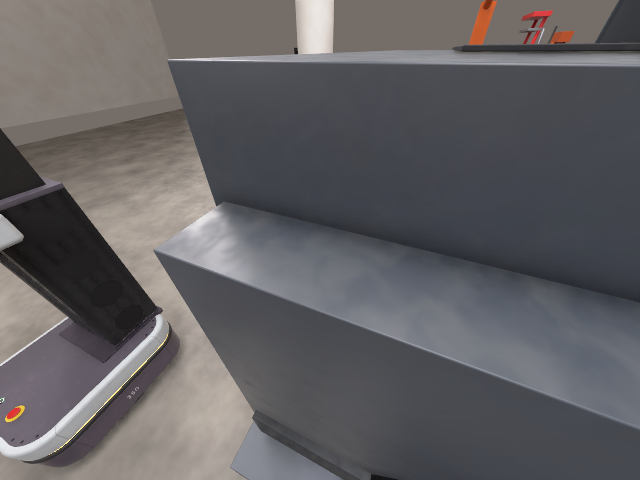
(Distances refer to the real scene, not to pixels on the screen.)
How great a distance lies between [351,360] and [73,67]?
902.2cm

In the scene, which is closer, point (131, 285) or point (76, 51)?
point (131, 285)

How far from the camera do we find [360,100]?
0.658 feet

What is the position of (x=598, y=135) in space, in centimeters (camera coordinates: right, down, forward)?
(18.9, -7.1, 15.7)

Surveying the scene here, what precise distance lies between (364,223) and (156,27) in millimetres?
10383

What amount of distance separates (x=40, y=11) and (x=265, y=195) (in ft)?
29.003

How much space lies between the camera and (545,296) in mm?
214

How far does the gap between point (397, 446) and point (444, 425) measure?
15.0cm

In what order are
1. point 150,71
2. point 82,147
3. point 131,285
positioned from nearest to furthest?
1. point 131,285
2. point 82,147
3. point 150,71

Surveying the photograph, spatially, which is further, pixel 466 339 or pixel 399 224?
pixel 399 224

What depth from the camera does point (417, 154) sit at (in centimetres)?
20.8

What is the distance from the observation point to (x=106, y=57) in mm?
6038

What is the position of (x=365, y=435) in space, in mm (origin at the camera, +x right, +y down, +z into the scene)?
(72, 311, 369)

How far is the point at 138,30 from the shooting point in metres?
6.516

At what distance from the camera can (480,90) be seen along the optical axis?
16.7 centimetres

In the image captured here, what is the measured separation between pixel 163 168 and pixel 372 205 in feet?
12.168

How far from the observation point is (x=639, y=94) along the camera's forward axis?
140 mm

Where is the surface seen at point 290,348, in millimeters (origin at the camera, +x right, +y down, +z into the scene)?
(-35, 130, 278)

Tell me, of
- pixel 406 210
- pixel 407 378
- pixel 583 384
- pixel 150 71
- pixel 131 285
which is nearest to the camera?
pixel 583 384

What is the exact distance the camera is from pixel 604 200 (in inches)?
6.93

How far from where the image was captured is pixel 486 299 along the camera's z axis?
0.212m

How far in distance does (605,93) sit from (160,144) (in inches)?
196.22

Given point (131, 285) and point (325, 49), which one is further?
point (325, 49)
